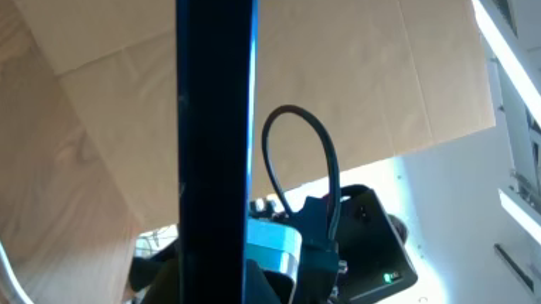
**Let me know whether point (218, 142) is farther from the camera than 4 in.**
No

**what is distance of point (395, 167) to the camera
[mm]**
Somewhere near 3957 mm.

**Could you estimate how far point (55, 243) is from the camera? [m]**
Estimated at 0.702 m.

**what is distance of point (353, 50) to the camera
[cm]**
The depth is 88.6 cm.

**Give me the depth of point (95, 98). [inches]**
35.8 in, roughly.

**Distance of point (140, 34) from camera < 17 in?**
No

